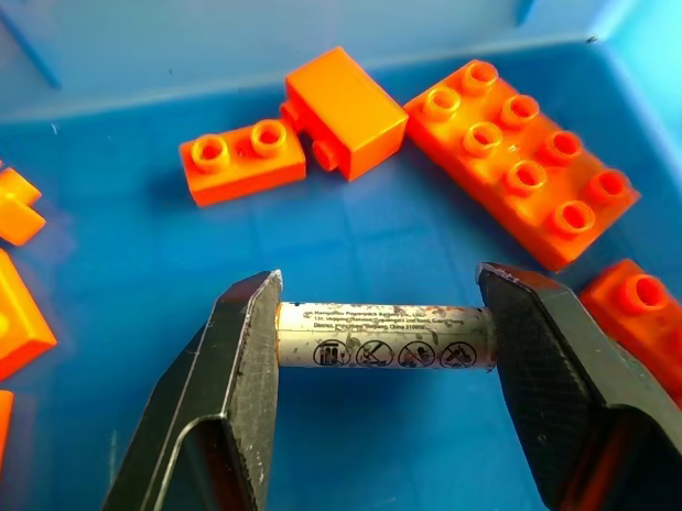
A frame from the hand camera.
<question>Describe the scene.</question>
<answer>Two dark gripper jaws hold a worn, pale battery with small printed text and symbols. Below and around it is a blue container with several orange-red toy bricks scattered inside.</answer>
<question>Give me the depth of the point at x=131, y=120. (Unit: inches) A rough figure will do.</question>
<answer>5in</answer>
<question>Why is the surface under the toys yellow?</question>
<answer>It's blue, not yellow.</answer>
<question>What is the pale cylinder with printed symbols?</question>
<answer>A battery.</answer>
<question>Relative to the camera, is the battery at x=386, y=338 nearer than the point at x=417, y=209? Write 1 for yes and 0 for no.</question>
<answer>1</answer>
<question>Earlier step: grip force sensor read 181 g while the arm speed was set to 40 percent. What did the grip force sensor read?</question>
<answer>The grip force sensor read 181 g.</answer>
